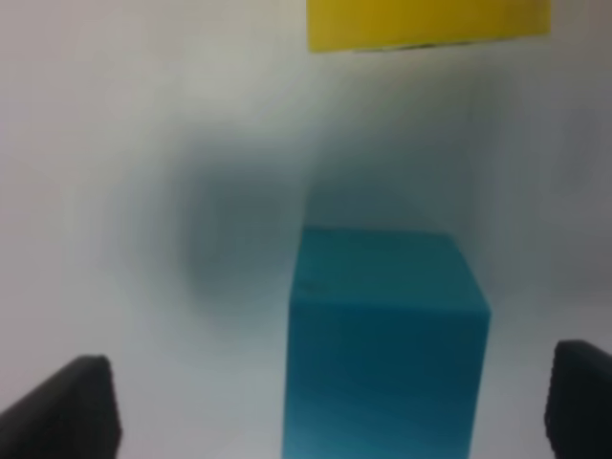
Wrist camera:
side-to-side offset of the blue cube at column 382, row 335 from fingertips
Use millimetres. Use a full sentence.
The left-right offset of the blue cube at column 382, row 335 with respect to the end effector is 12 millimetres to the right.
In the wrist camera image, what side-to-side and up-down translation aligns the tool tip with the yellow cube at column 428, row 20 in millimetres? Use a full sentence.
Depth aside, aligning with the yellow cube at column 428, row 20 needs a move of 19 millimetres to the right and 68 millimetres up.
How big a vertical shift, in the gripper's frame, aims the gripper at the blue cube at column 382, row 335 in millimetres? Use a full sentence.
From the hand camera's perspective, the blue cube at column 382, row 335 is offset from the gripper centerline by 10 millimetres up.
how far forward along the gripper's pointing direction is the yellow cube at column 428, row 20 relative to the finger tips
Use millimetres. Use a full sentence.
Depth-wise, along the approach, the yellow cube at column 428, row 20 lies in front of the fingers by 8 millimetres.
